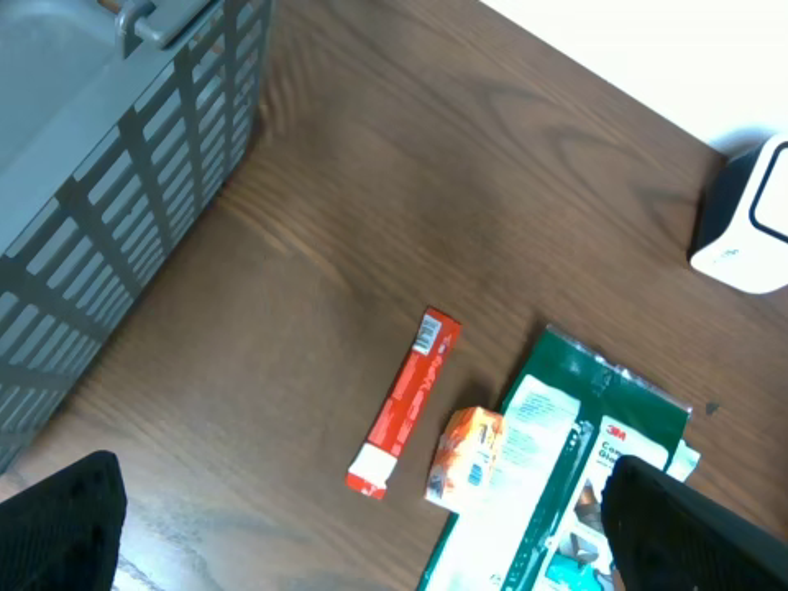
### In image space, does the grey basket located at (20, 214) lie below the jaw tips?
No.

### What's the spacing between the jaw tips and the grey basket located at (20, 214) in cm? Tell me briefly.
The distance separating the grey basket located at (20, 214) from the fingertips is 16.8 cm.

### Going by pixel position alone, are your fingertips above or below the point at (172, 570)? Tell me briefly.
The fingertips appear above the point at (172, 570) in the photo.

